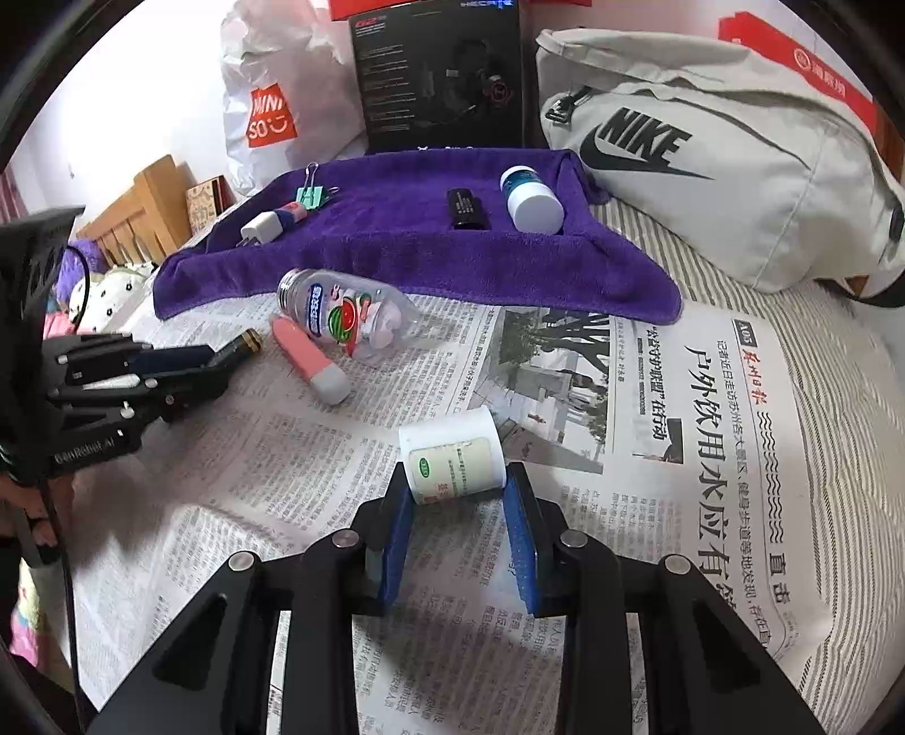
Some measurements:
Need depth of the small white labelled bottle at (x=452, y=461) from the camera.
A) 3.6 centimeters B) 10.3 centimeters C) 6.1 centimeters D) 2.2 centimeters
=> B)
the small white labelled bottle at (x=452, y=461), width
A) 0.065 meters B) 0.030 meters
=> B)
